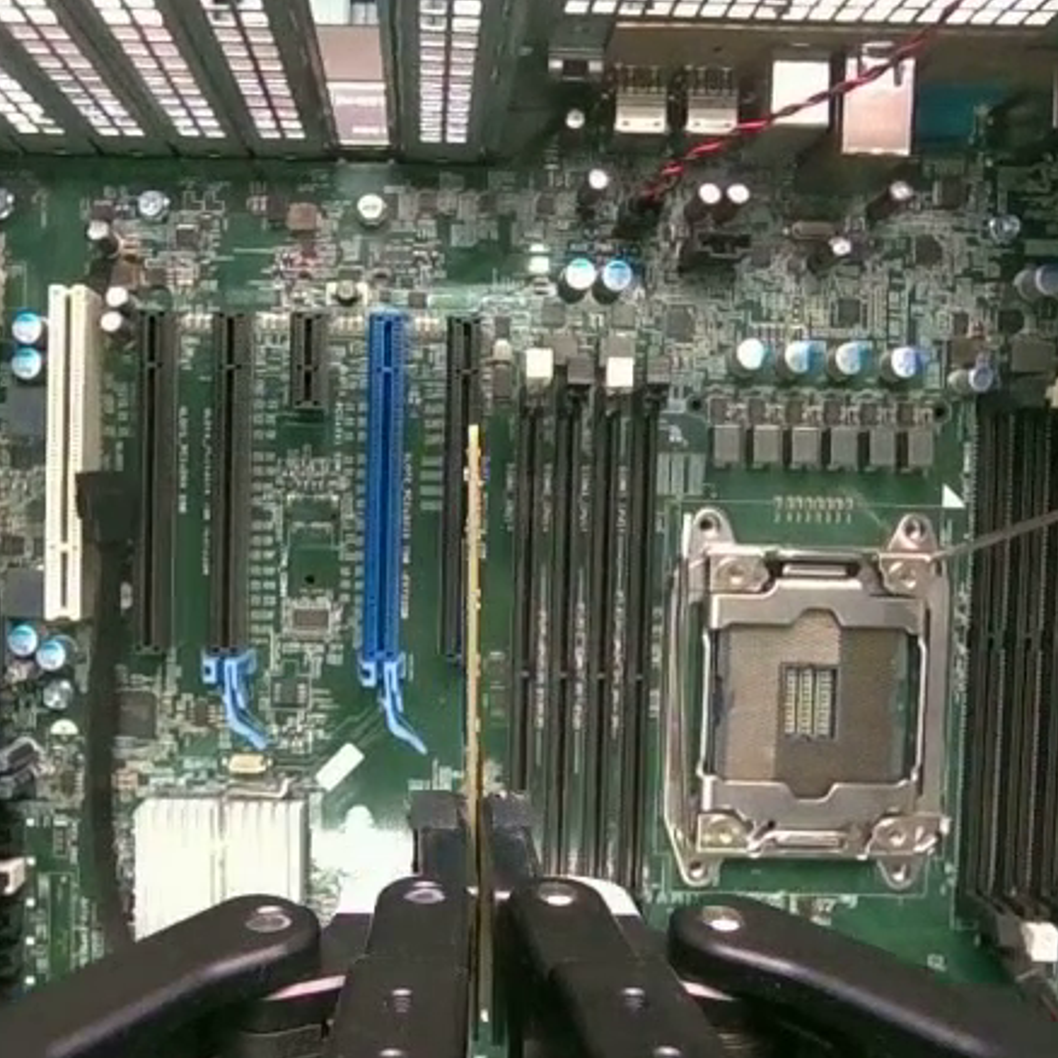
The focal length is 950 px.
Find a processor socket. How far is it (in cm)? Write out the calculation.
Position in the image: (822, 711)
Opposite edges: (806, 856), (814, 552)
Size in pixels = √((814 − 806)² + (856 − 552)²) = 304 px
True size ≈ 8.3 cm
Distance from the camera = focal length × true size ÷ size in pixels = 950 × 8.3 ÷ 304 = 25.9 cm
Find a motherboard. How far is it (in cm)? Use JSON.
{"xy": [740, 397], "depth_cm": 25.8}
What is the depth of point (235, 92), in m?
0.22
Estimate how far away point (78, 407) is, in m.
0.24
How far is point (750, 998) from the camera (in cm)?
9.6
